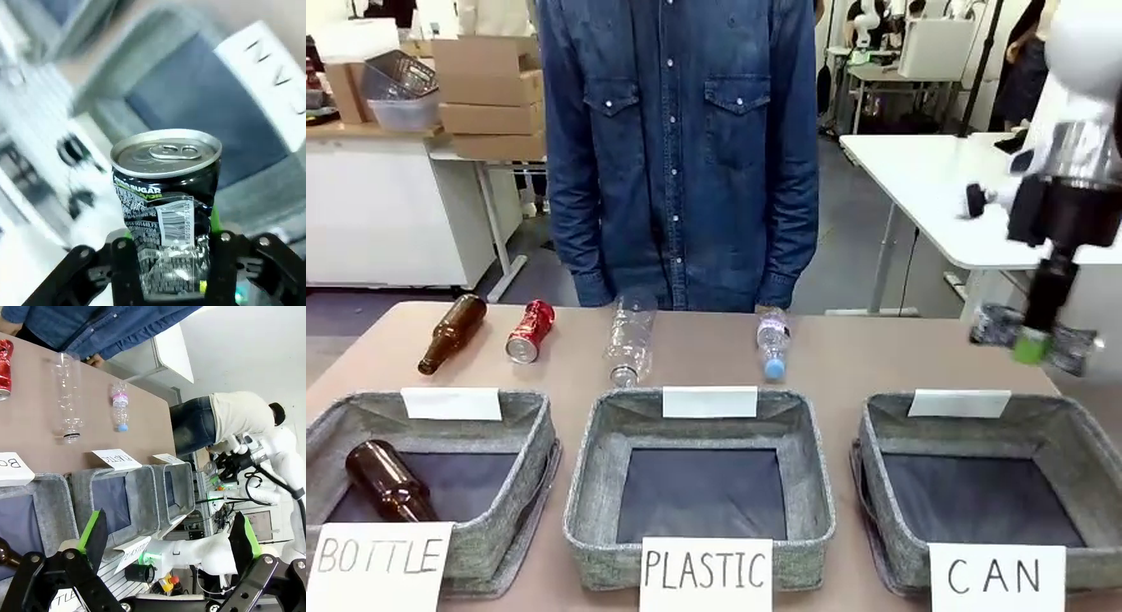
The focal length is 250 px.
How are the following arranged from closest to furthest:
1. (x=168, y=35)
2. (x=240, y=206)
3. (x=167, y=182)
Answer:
(x=167, y=182)
(x=168, y=35)
(x=240, y=206)

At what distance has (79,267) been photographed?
0.306 ft

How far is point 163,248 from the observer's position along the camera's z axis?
0.104m

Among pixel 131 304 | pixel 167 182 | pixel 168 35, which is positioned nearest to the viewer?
pixel 131 304

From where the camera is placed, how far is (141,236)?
0.106 m

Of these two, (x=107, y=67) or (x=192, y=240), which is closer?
(x=192, y=240)

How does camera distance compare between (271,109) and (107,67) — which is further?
(107,67)

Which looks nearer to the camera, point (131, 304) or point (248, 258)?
point (131, 304)

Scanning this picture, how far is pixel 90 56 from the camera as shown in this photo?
0.385 m

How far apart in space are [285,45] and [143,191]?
276mm

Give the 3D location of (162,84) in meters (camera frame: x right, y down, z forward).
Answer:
(0.014, -0.101, 0.352)

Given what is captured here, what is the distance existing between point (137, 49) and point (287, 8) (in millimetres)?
205

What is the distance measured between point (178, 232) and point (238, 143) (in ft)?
0.876

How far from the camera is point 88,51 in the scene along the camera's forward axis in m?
0.383

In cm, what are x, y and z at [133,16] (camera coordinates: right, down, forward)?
(-3.1, -19.9, 32.4)

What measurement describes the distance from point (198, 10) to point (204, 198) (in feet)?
0.906

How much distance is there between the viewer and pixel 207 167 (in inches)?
3.79

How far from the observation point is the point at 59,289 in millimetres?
80

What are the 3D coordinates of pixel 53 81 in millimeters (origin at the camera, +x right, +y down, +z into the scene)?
(-194, -138, 438)

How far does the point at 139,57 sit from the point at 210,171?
0.909 feet

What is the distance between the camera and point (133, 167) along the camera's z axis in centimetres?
9.9

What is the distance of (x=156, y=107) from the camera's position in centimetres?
37.5

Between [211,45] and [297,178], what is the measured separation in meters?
0.212
